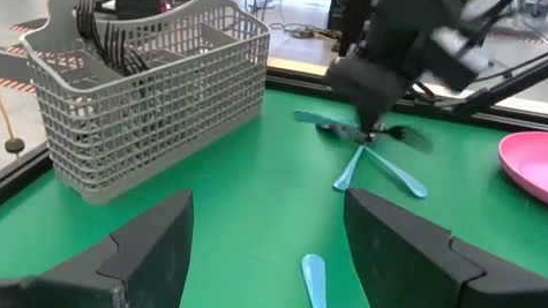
Distance (pixel <36, 136>, the blue handle @ <316, 287>) (millimeters)	2098
Distance (pixel <389, 85>, pixel <413, 0>) (millimeters)	79
Distance (pixel <157, 160>, pixel <447, 292>) (millimeters)	403
Distance (pixel <450, 152>, pixel <293, 175>) (millimeters)	241
range to pixel <157, 160> (millimeters)	432
closest to lens, the blue handle @ <316, 287> or pixel <450, 152>	blue handle @ <316, 287>
pixel <36, 136> distance from viewpoint (millimeters)	1930
farthest of pixel <389, 85> and pixel <293, 175>	pixel <293, 175>
